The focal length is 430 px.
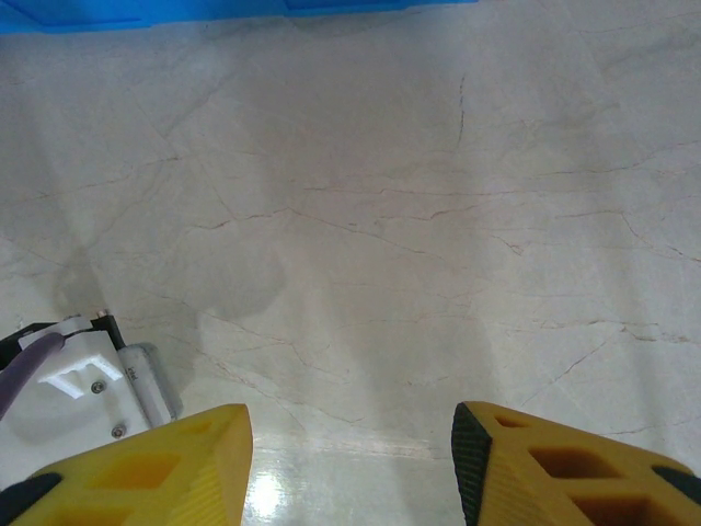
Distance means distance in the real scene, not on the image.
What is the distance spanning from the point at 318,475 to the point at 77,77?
0.310m

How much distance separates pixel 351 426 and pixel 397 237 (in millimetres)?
123

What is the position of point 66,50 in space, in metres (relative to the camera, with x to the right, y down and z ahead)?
(-0.190, -0.145, 0.290)

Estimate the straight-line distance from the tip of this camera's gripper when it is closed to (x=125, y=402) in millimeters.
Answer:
130

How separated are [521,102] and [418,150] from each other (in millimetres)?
69

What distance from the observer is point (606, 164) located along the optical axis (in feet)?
0.842

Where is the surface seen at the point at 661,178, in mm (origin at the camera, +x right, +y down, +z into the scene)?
(188, -51, 254)

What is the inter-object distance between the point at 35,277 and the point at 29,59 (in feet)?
0.491

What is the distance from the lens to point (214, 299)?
0.280m

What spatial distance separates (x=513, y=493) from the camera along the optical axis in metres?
0.063

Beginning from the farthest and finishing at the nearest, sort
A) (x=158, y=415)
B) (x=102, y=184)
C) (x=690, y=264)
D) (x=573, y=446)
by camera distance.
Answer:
(x=102, y=184) → (x=690, y=264) → (x=158, y=415) → (x=573, y=446)

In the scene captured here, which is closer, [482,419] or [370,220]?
[482,419]

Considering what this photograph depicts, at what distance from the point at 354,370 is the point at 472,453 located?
7.62 inches

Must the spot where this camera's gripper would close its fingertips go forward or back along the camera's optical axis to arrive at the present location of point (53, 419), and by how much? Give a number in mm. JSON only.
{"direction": "forward", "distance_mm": 83}

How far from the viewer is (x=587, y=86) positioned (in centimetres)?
25.8

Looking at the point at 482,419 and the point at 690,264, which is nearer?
the point at 482,419

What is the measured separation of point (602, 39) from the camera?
0.842ft

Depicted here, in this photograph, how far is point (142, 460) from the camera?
70mm

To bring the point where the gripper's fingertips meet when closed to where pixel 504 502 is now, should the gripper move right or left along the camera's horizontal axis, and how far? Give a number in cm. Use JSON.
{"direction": "right", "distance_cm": 2.3}

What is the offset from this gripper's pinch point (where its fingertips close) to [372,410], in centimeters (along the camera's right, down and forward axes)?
(1.6, 5.7, 17.8)

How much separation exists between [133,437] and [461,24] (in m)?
0.283

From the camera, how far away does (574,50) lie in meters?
0.258

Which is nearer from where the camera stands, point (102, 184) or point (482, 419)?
point (482, 419)

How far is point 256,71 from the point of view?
0.277m

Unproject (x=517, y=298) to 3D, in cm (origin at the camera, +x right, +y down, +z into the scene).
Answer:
(10.5, 2.1, 26.2)

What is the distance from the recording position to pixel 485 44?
0.264 metres

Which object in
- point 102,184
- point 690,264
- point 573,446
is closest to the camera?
point 573,446
